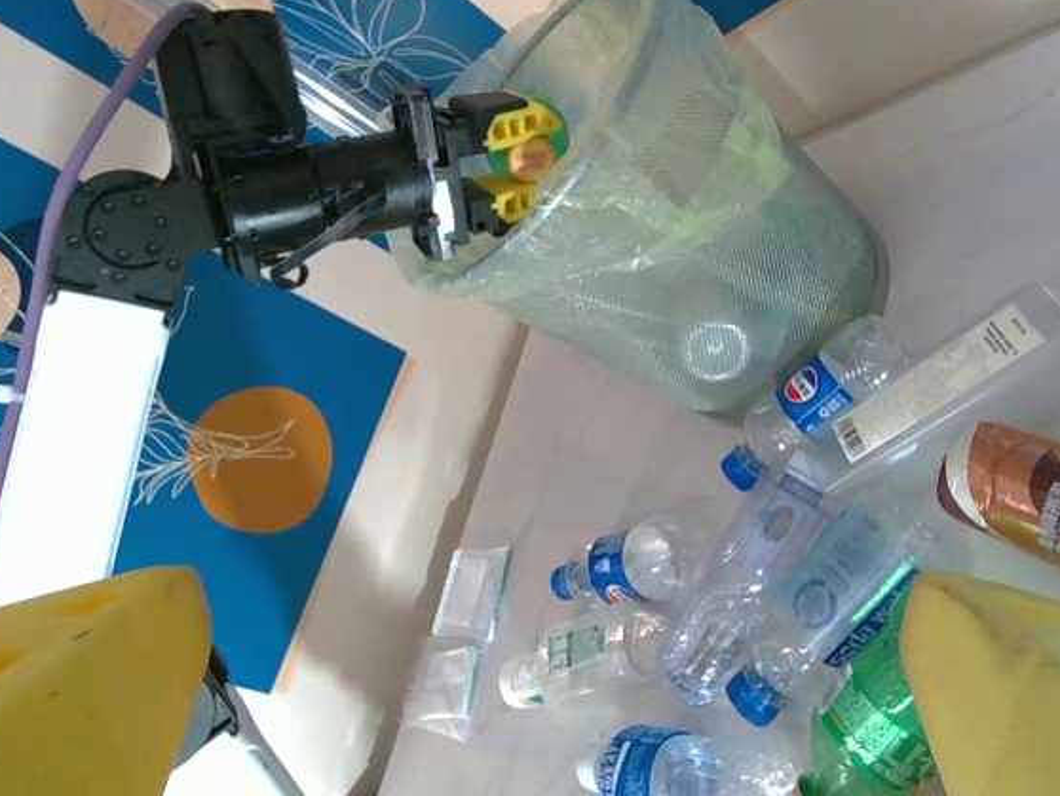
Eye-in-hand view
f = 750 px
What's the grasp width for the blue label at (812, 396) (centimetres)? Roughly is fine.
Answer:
Around 4 centimetres
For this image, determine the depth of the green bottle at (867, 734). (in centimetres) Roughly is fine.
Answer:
Around 37 centimetres
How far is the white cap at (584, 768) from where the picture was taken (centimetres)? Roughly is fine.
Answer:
Around 52 centimetres
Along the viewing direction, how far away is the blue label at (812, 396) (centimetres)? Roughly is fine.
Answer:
Around 50 centimetres
